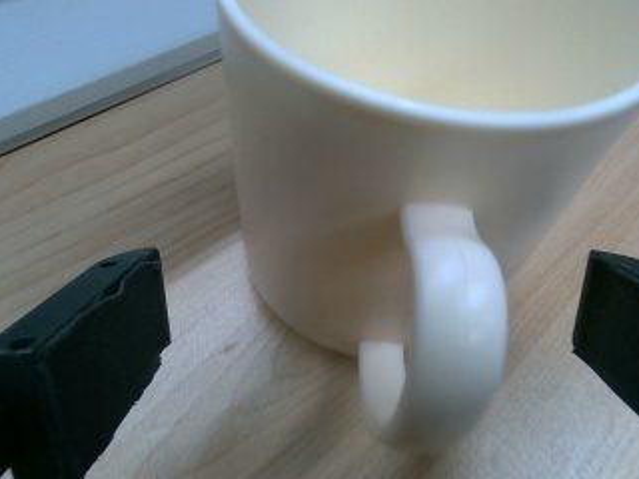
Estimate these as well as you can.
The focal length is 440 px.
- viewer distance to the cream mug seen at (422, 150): 6 centimeters
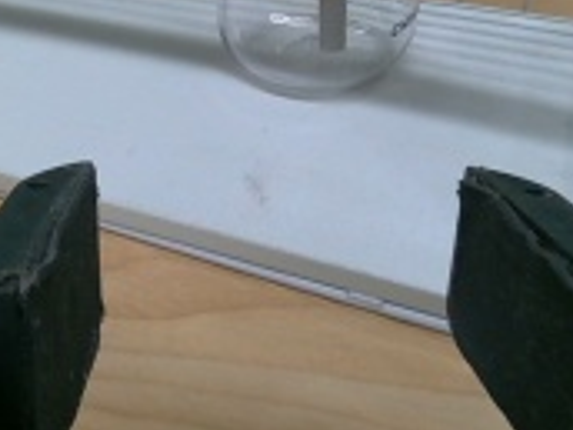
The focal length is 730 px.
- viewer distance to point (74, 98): 26 centimeters
